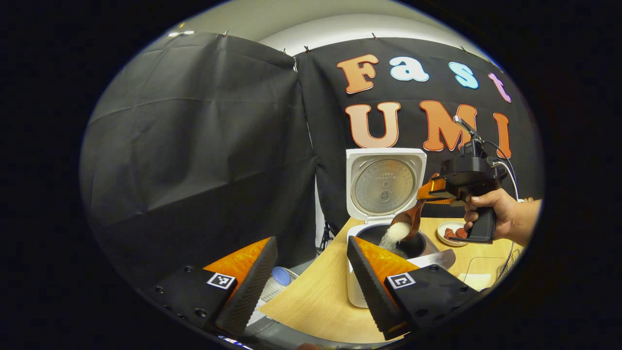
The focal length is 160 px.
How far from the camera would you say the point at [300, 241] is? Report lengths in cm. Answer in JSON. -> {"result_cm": 103.5}
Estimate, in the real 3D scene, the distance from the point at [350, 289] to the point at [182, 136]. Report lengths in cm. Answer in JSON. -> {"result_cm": 72.0}
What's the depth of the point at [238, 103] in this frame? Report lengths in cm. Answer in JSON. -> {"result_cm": 58.0}
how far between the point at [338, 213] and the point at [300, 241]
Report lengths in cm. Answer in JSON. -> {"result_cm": 37.0}
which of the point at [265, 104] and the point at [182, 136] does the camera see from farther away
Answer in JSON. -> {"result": "point at [265, 104]"}
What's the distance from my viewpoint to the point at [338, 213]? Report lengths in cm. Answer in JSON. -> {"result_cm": 112.0}
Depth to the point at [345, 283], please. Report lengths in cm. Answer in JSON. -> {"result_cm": 34.2}
